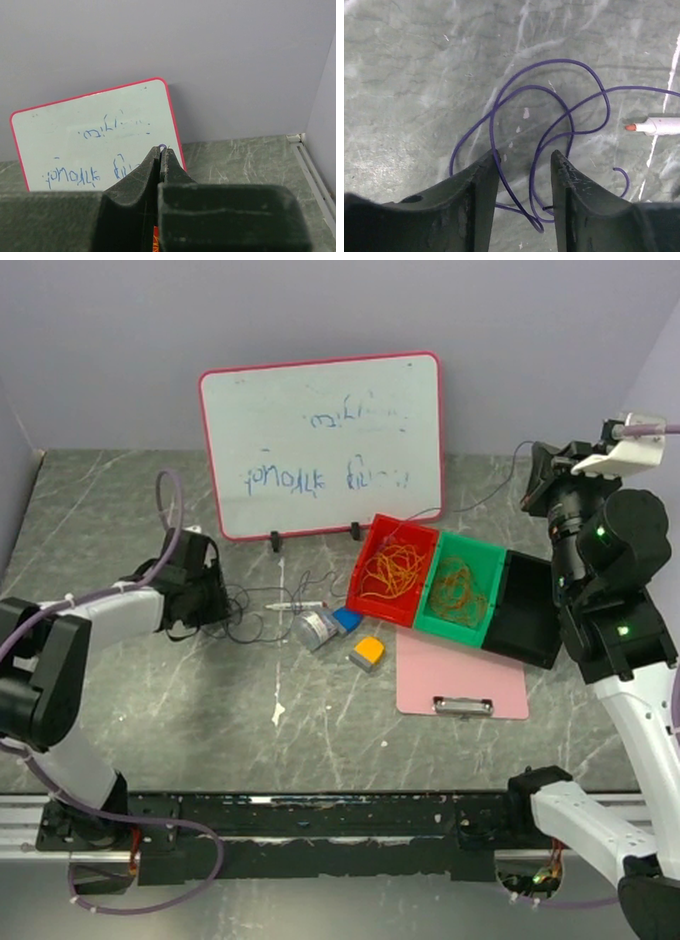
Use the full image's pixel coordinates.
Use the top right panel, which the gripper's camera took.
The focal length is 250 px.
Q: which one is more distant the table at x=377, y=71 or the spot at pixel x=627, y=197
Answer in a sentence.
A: I think the spot at pixel x=627, y=197.
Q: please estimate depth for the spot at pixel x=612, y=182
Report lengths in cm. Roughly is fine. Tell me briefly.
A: Maybe 18 cm.
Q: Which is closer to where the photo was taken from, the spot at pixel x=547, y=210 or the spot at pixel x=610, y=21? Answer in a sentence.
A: The spot at pixel x=610, y=21 is closest.
